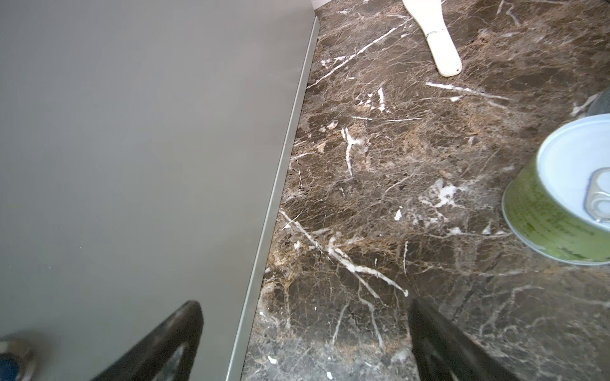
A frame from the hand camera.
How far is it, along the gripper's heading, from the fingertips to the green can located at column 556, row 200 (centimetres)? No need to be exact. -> About 5cm along the axis.
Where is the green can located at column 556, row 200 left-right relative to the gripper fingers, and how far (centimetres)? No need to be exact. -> 15cm to the right.
